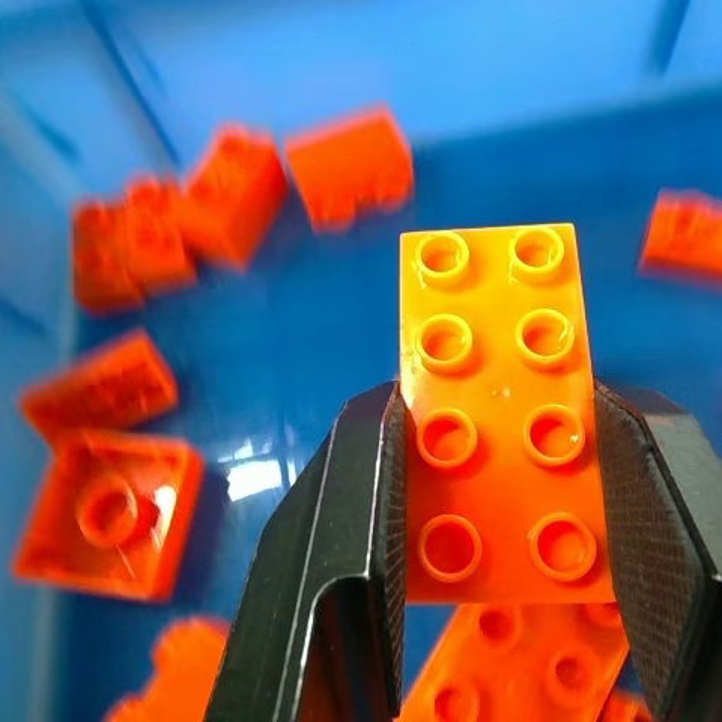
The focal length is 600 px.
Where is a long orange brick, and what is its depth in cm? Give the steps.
Pixel: (503, 303)
Edge pixels: (493, 228), (512, 603)
Span in pixels = √((512 - 493)² + (603 - 228)²) = 375 px
True span ≈ 6.4 cm
Distance = focal length × true span / span in pixels = 600 × 6.4 / 375 = 10.2 cm
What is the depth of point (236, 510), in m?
0.148
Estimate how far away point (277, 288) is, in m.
0.177
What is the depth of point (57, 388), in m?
0.151
